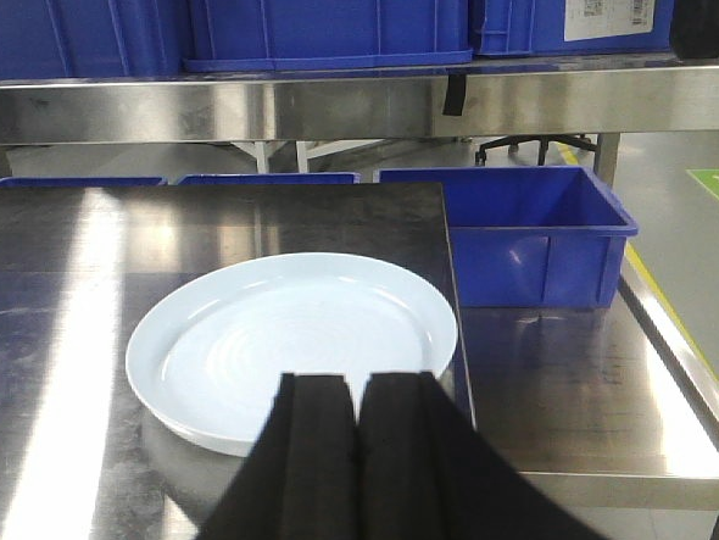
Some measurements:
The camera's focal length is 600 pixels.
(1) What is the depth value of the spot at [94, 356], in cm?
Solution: 35.9
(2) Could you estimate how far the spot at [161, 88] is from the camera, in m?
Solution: 0.587
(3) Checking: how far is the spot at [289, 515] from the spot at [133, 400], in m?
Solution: 0.269
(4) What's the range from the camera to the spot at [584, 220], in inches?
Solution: 45.4
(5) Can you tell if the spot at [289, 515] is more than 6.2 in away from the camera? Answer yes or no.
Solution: No.
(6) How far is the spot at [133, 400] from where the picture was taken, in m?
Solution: 0.321
